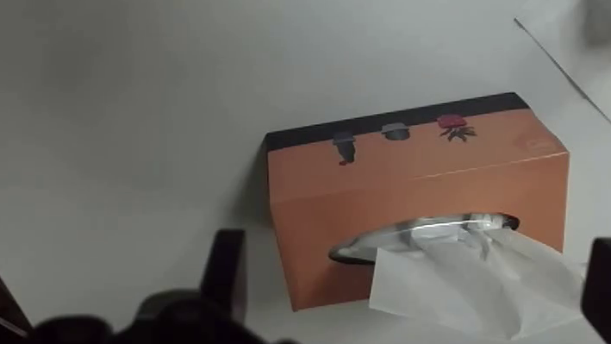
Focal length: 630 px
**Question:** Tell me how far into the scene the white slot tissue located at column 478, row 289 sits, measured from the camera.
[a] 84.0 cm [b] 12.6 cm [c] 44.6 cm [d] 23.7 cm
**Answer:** c

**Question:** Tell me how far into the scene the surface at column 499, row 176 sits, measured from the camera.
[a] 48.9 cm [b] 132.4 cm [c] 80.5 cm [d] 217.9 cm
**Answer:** a

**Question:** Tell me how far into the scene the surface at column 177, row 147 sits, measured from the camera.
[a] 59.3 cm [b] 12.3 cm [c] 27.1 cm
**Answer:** a

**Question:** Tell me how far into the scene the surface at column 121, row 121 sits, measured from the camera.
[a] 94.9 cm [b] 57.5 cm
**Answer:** b

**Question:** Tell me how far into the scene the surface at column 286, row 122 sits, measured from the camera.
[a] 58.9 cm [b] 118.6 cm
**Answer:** a

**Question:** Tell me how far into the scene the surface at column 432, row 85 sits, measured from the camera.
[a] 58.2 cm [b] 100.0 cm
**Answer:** a

